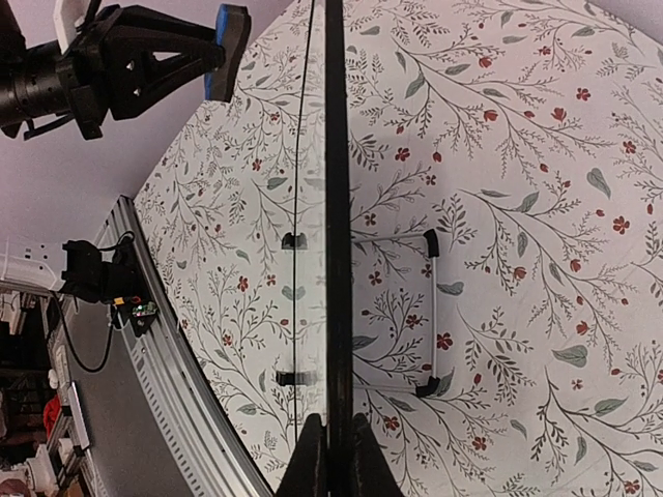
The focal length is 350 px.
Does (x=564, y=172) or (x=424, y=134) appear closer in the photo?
(x=564, y=172)

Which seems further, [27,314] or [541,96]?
[27,314]

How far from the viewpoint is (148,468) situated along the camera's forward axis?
46.7cm

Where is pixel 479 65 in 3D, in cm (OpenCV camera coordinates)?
(16.5, -20.6, 34.2)

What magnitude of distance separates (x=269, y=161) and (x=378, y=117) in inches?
6.20

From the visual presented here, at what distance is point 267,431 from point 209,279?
218 mm

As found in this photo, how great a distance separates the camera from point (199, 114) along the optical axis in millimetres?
575

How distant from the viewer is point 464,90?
1.133 ft

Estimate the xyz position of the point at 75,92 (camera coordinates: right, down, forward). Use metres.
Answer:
(-0.159, -0.095, 0.163)

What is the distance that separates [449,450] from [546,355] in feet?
0.409

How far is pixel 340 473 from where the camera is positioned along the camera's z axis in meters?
0.068

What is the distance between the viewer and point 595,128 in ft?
0.883

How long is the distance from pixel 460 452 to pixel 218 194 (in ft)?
1.477

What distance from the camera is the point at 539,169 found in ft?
0.962

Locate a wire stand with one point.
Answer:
[434, 311]

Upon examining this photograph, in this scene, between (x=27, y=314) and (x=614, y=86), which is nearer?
(x=614, y=86)

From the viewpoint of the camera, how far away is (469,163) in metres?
0.329

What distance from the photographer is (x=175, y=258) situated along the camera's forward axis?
1.698ft
